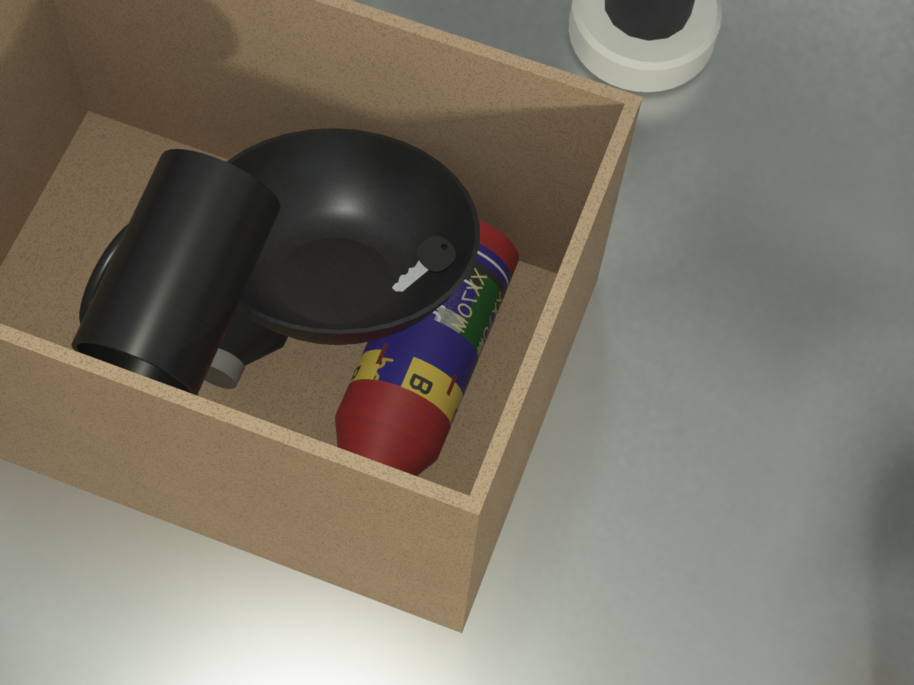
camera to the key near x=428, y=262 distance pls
About 37.8 inches.
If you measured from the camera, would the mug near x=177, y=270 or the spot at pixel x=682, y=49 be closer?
The mug near x=177, y=270.
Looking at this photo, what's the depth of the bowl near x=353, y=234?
About 39.7 inches.
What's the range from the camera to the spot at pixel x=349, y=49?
About 37.5 inches.
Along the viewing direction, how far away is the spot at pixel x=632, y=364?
About 42.4 inches.
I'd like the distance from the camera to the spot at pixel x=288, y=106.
About 40.8 inches.
